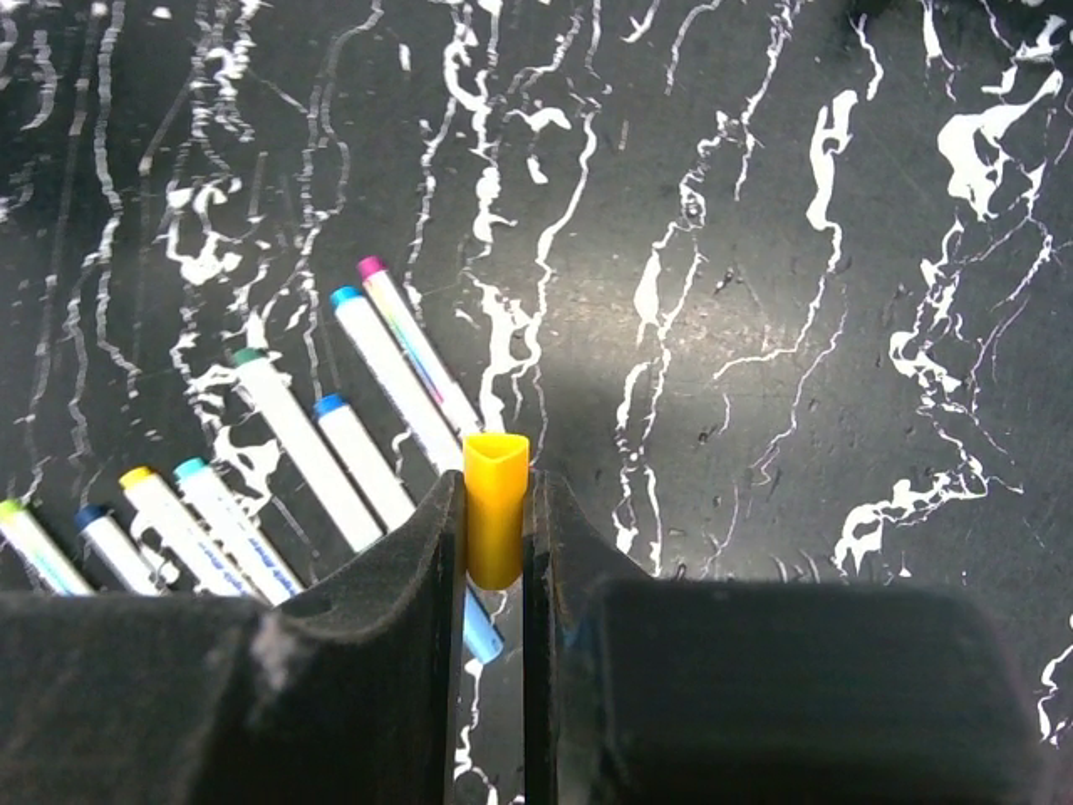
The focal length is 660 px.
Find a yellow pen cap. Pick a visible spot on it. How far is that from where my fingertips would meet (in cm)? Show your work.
Where the fingertips would meet: pixel (501, 483), depth ≈ 14.9 cm
Yellow pen cap: pixel (493, 457), depth ≈ 12.8 cm
Forward = object depth - fingertip depth = 12.8 - 14.9 = -2.1 cm
Right of the fingertips ≈ 0.0 cm
Down from the fingertips ≈ -0.7 cm
Straight-line distance = sqrt(forward^2 + right^2 + down^2) = sqrt((-2.1)^2 + 0.0^2 + (-0.7)^2) = 2.2 cm
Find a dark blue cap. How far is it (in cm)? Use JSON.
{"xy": [91, 512], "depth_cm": 27.1}
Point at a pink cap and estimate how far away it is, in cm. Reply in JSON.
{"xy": [371, 264], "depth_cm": 25.4}
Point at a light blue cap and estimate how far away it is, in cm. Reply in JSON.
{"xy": [191, 465], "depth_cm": 26.6}
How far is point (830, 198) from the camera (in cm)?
24.9
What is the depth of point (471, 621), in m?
0.26
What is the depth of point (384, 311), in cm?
25.3
